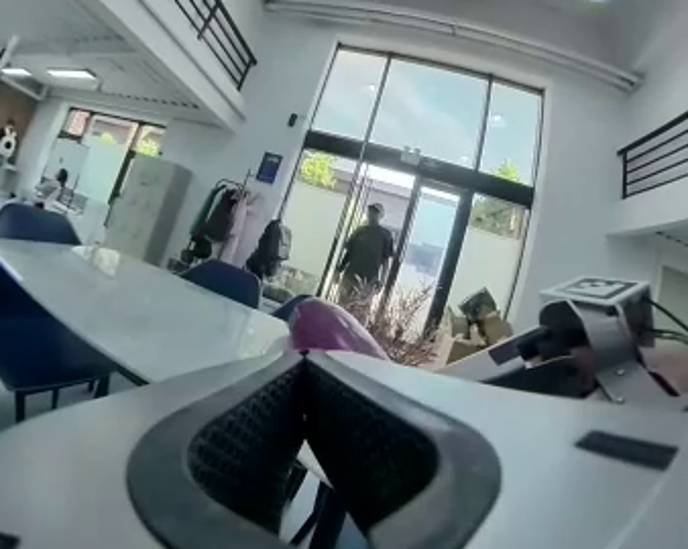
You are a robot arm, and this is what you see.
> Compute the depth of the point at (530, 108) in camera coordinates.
13.4 ft
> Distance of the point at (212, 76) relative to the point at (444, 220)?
12.2 ft
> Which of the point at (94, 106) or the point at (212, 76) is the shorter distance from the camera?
The point at (212, 76)
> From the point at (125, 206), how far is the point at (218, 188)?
5.5 ft
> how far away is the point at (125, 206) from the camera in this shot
12.7 ft
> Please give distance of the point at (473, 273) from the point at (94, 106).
23.6 ft
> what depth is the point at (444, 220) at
14.0 ft
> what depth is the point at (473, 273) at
14.0 ft
